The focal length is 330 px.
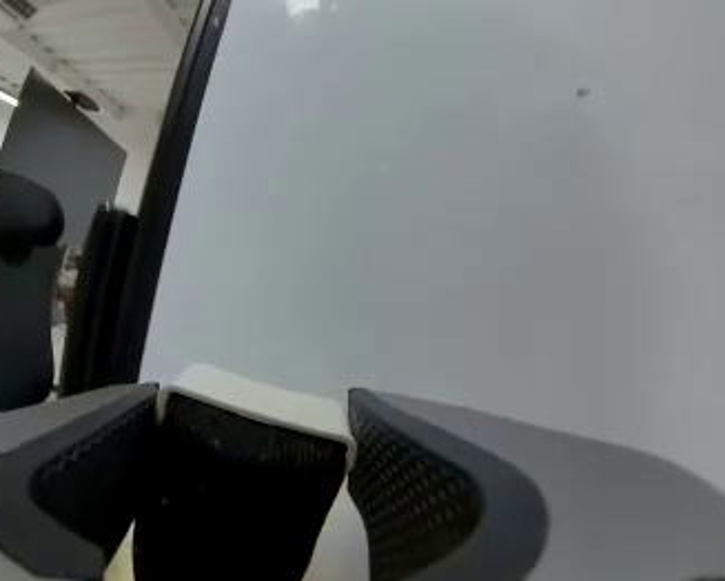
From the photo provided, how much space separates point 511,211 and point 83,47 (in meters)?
3.86

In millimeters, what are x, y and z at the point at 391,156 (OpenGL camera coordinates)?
(14, 57, -141)

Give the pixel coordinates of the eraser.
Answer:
(233,533)

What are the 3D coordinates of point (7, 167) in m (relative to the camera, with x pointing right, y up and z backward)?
(-1.224, 0.379, -0.688)

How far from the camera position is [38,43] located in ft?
5.33

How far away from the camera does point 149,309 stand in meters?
0.13

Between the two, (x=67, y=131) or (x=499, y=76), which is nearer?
(x=499, y=76)

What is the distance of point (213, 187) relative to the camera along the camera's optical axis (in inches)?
5.33

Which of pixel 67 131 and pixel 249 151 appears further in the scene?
pixel 67 131

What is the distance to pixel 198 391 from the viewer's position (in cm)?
9.1

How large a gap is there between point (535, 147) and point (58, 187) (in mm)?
1649

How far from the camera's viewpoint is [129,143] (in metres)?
2.68

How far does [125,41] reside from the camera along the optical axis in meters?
1.92

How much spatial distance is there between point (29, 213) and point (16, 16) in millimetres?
2576

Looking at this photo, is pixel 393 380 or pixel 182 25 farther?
pixel 182 25

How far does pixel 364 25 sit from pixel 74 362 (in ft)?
0.72

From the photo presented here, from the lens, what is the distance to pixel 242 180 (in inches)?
5.37

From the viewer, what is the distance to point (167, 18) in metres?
1.76
